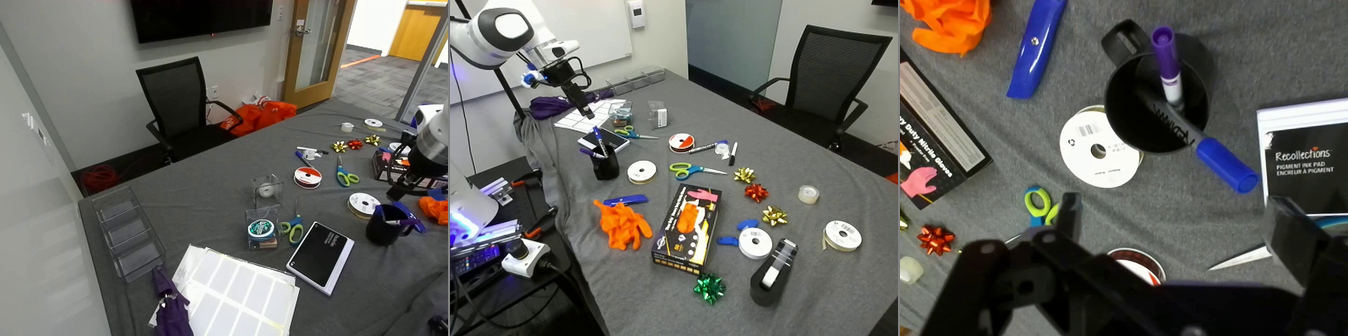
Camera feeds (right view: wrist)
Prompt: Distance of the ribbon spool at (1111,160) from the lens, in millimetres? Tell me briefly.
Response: From where the picture was taken, the ribbon spool at (1111,160) is about 410 mm away.

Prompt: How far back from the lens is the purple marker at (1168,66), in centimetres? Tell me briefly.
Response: From the viewpoint of this photo, the purple marker at (1168,66) is 22.5 cm away.

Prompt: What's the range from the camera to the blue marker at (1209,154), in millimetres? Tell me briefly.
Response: Seen from the camera, the blue marker at (1209,154) lies at a depth of 229 mm.

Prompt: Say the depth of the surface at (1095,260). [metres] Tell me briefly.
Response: In this image, the depth of the surface at (1095,260) is roughly 0.096 m.

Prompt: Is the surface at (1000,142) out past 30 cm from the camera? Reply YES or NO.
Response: YES.

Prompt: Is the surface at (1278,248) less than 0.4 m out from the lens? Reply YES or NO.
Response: YES.

